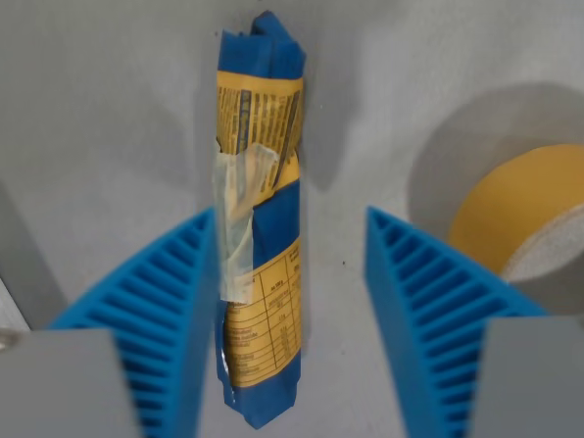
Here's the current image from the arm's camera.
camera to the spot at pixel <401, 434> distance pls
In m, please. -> 0.284 meters
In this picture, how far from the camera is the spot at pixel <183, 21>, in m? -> 0.208 meters
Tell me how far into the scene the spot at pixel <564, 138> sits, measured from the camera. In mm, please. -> 228 millimeters
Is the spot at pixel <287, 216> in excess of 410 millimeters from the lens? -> no
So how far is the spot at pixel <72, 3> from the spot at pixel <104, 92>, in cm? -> 3.1 centimeters
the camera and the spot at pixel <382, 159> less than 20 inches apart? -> yes
